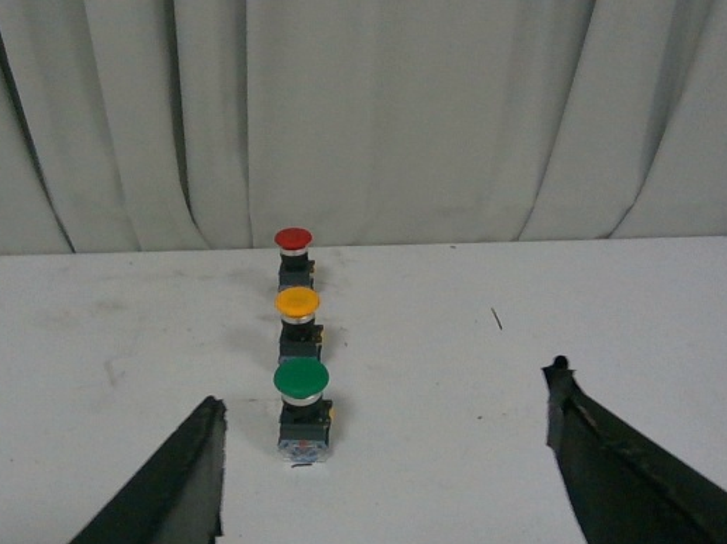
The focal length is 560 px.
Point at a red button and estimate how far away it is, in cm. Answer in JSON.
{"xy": [293, 239], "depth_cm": 56.3}
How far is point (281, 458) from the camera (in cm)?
42.2
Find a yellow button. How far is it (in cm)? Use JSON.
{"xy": [296, 302], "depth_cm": 45.9}
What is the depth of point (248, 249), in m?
0.70
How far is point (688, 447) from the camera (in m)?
0.42
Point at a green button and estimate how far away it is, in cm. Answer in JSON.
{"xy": [303, 377], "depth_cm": 38.5}
